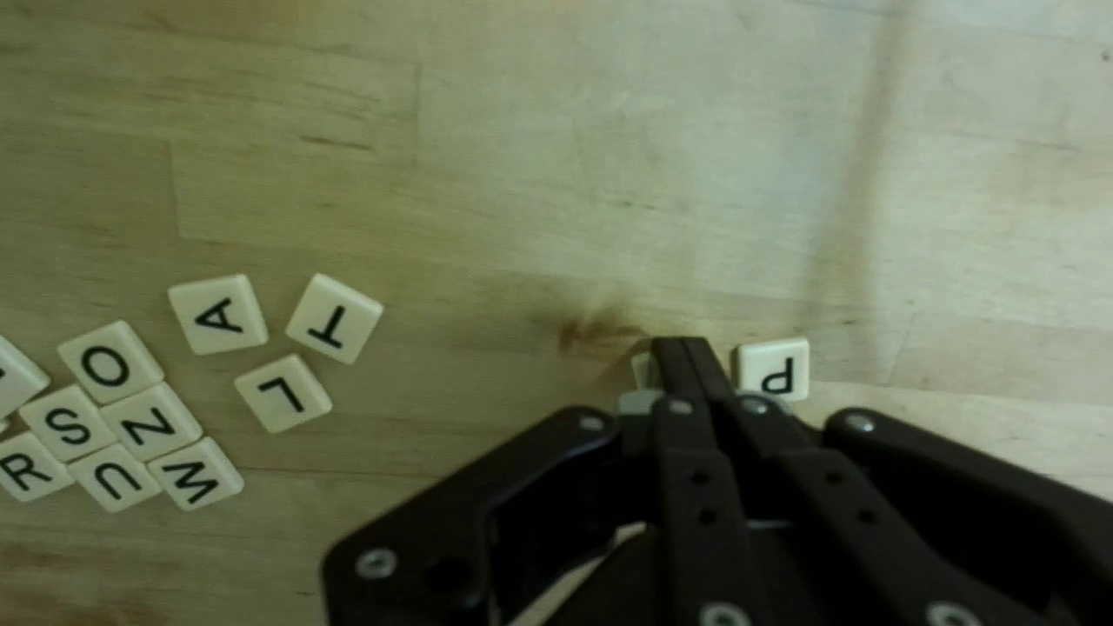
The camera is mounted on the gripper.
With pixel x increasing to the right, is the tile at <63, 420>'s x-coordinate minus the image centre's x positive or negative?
negative
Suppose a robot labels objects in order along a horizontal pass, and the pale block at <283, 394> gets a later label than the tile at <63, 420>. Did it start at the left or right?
left
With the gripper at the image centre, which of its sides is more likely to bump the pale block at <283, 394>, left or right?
left
